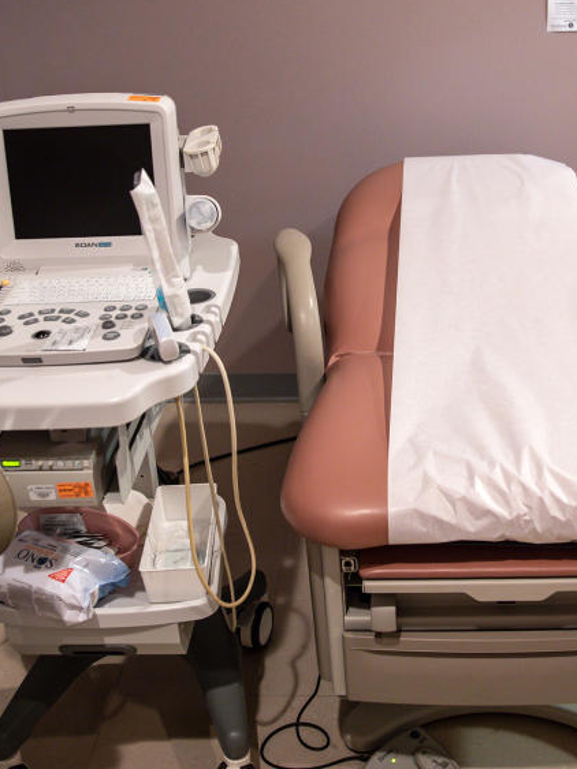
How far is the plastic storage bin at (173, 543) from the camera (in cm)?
155.7
